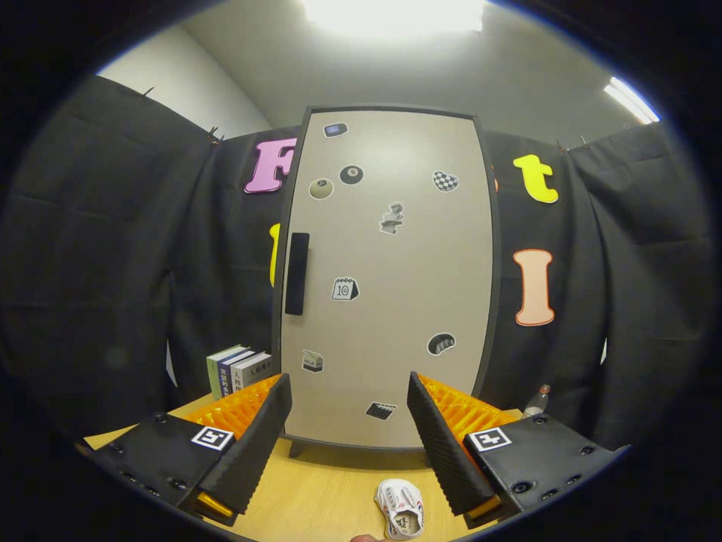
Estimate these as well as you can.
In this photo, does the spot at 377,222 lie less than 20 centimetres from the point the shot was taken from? No.
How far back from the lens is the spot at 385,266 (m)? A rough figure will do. ~0.40 metres.
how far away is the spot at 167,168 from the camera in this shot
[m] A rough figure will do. ~0.79 metres.
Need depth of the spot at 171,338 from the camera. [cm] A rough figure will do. ~87 centimetres.
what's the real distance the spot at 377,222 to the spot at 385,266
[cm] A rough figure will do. ~8 centimetres.
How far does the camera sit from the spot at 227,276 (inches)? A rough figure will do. ~35 inches.
